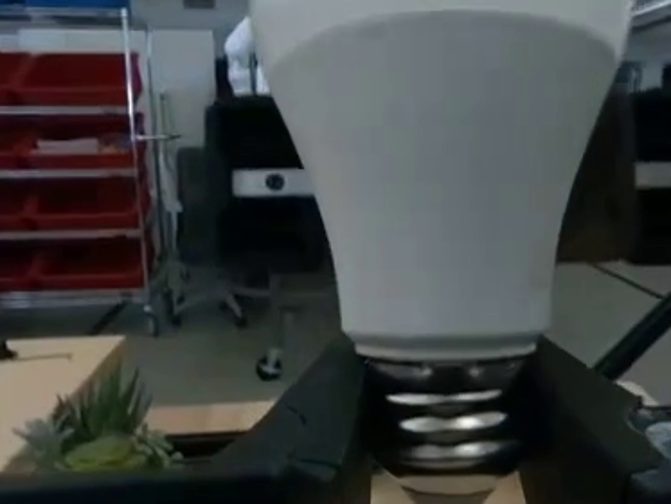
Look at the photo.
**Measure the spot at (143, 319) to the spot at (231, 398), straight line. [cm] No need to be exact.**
124 centimeters

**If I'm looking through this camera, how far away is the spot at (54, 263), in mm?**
Roughly 3397 millimeters from the viewpoint.

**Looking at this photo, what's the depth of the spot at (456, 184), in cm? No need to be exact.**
Somewhere near 8 centimeters.

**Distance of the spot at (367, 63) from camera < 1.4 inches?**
no

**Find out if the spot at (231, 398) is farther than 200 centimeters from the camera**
yes

